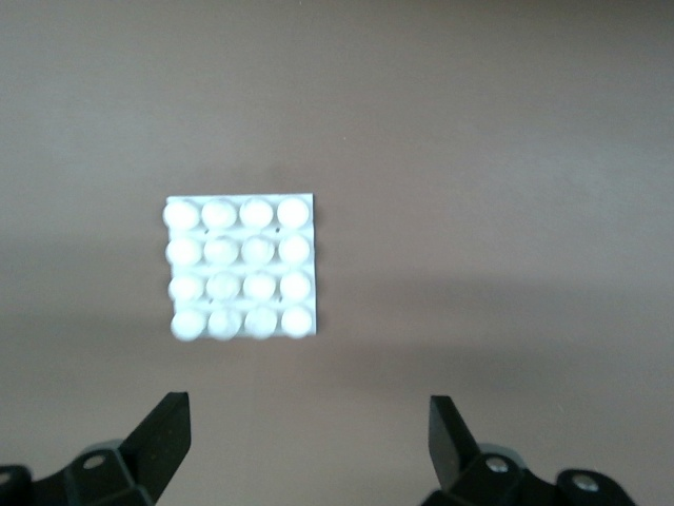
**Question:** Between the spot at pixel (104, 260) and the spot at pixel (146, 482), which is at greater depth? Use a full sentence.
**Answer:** In terms of distance to the camera, between the spot at pixel (104, 260) and the spot at pixel (146, 482) the larger belongs to the spot at pixel (104, 260).

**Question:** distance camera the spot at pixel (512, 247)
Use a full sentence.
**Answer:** The depth at the spot at pixel (512, 247) is 37.6 cm.

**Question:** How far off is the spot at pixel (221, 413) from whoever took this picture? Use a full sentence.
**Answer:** The camera sees the spot at pixel (221, 413) at a depth of 38.7 cm.

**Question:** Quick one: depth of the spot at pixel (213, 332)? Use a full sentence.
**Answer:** The camera is separated from the spot at pixel (213, 332) by 36.2 cm.

